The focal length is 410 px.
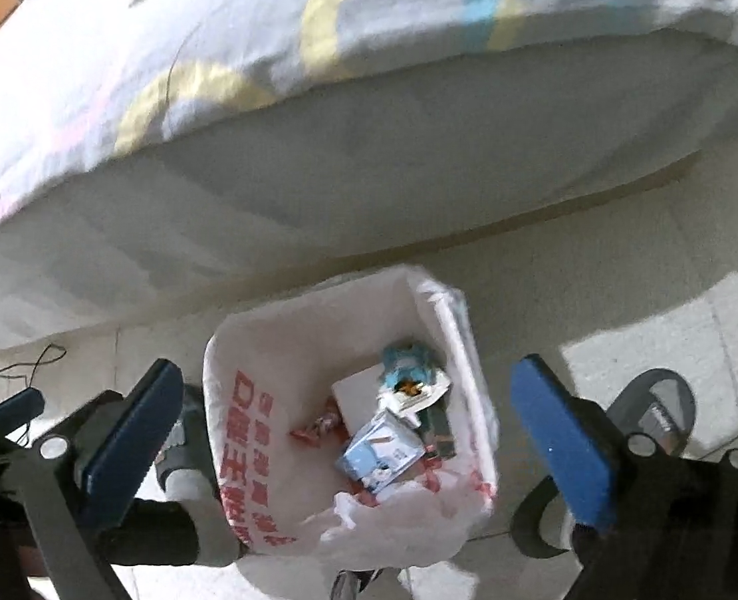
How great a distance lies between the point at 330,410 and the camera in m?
0.508

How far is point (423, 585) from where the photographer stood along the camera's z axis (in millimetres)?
444

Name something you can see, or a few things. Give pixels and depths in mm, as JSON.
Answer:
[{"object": "red wrapper", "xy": [315, 427], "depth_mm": 479}, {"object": "blue-white carton", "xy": [381, 450], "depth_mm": 444}, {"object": "bed", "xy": [352, 40], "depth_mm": 155}]

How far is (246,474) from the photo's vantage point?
34.6cm

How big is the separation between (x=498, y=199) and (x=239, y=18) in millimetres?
255

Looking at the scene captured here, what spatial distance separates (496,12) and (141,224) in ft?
0.893

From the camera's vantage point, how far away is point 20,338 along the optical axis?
0.463m

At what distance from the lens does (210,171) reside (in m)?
0.231

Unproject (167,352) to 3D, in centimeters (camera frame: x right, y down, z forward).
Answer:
(-34.8, 9.9, 65.2)

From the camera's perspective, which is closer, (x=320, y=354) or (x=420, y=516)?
(x=420, y=516)

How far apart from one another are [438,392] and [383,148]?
307 millimetres

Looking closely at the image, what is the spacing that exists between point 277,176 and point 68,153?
138 millimetres

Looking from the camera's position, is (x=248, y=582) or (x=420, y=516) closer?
(x=420, y=516)

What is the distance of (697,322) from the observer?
0.441 m

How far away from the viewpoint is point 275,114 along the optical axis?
0.649 feet

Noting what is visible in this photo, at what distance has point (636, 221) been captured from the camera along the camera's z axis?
0.506 meters

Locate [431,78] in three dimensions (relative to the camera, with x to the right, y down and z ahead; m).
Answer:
(0.034, -0.115, 0.190)
